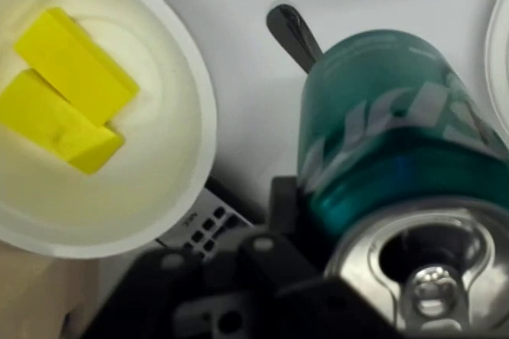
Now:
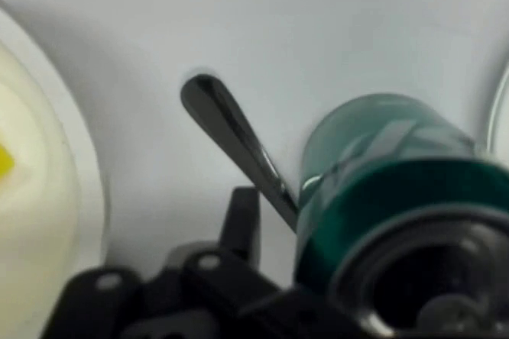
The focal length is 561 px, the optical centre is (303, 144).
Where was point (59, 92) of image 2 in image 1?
[185, 36]
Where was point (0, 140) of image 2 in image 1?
[128, 72]
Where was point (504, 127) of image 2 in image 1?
[497, 42]
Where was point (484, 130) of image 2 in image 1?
[482, 45]
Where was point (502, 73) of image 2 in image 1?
[496, 0]
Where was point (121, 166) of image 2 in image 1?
[213, 87]
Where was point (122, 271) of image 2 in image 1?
on the gripper
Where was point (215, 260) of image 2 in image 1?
on the gripper
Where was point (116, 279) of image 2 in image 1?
on the gripper
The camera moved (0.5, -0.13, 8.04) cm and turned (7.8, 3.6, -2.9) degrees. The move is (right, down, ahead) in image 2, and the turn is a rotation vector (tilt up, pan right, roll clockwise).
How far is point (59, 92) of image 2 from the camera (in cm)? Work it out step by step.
Match in image 1: (185, 36)
Lens distortion: small
Corrected for the turn = (185, 36) rotated by (-7.8, -3.6, 2.9) degrees = (154, 106)
Shift in x = 154 - 59 = 95 px
Pixels from centre = 154 - 303 = -149 px
Depth = (focal length × move right - pixels from centre × move ahead) / shift = (561 × 0.5 - (-149) × 8.04) / 95 = (280.5 - (-1197.96)) / 95 = 1478.46 / 95 = 15.6 cm
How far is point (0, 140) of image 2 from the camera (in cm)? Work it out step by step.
Match in image 1: (128, 72)
Lens distortion: small
Corrected for the turn = (128, 72) rotated by (-7.8, -3.6, 2.9) degrees = (92, 138)
Shift in x = 92 - 0 = 92 px
Pixels from centre = 92 - 303 = -211 px
Depth = (focal length × move right - pixels from centre × move ahead) / shift = (561 × 0.5 - (-211) × 8.04) / 92 = (280.5 - (-1696.44)) / 92 = 1976.94 / 92 = 21.5 cm
